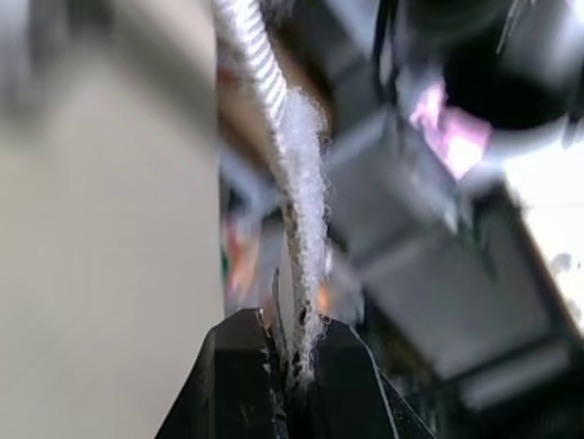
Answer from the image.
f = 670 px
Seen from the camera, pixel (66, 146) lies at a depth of 0.18 meters.
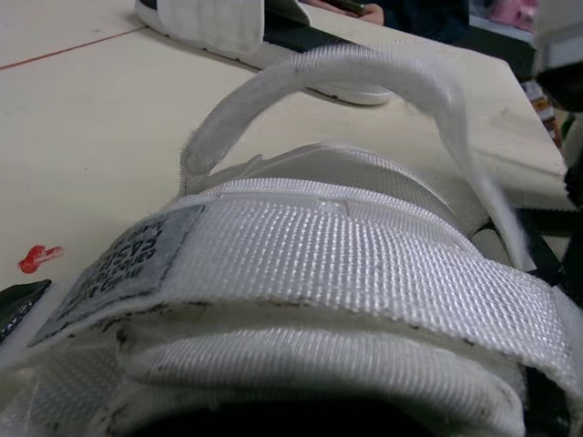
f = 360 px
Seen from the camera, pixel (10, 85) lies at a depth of 0.18 meters.
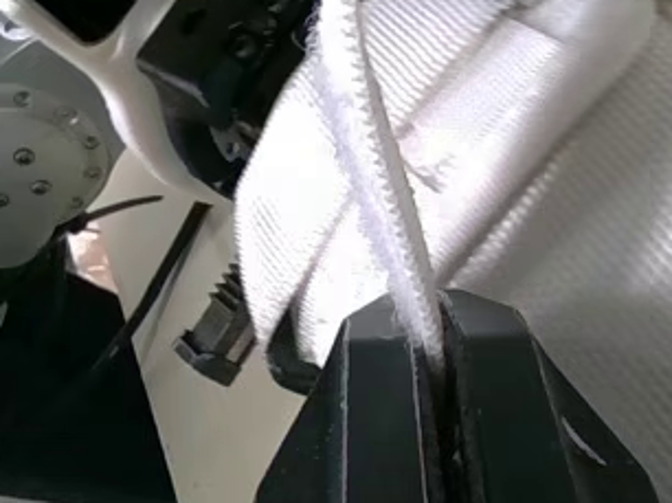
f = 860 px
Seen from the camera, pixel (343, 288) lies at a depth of 0.12 meters.
